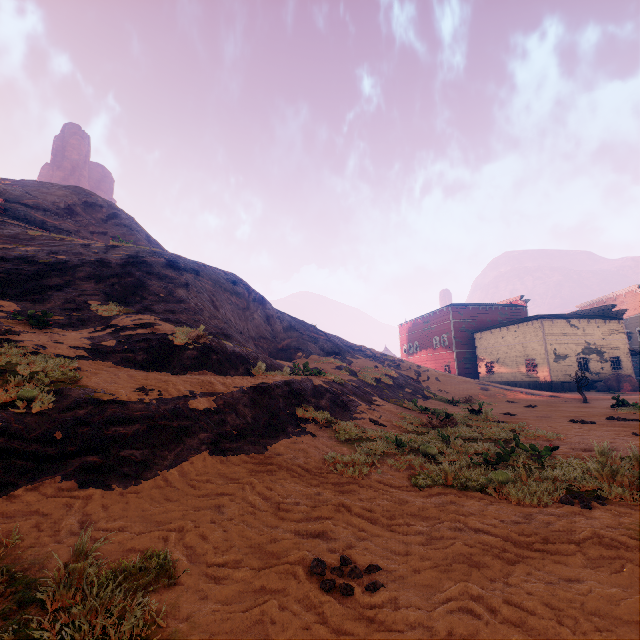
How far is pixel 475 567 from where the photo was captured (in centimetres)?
288

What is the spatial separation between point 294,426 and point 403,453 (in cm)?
258

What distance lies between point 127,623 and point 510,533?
3.59 m

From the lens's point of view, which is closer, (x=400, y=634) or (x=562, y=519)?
(x=400, y=634)

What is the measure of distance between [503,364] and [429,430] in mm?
31704

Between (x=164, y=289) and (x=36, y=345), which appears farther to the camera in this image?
(x=164, y=289)

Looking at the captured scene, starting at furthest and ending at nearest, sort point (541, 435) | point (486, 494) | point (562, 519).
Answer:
point (541, 435)
point (486, 494)
point (562, 519)

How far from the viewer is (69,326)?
9594mm

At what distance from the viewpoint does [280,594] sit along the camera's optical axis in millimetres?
2527

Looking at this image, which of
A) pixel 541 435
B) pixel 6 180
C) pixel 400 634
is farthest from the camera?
pixel 6 180

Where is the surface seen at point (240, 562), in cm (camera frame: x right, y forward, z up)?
(-73, 292, -221)

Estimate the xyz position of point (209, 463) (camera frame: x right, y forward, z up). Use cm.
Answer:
(-178, 516, -232)

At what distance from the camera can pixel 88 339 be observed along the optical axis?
27.9 feet

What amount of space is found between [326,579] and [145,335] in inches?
345

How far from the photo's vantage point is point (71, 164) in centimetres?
7112

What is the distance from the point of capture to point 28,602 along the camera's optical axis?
7.68 ft

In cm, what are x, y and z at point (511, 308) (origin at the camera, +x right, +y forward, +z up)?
(2676, 4472, 161)

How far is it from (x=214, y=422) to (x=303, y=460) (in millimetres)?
1875

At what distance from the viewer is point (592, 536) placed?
3.37 meters

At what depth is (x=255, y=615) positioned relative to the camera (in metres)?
2.29

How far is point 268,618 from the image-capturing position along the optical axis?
7.45 feet

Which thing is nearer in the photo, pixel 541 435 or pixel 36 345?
pixel 36 345

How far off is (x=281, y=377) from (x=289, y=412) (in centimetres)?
189
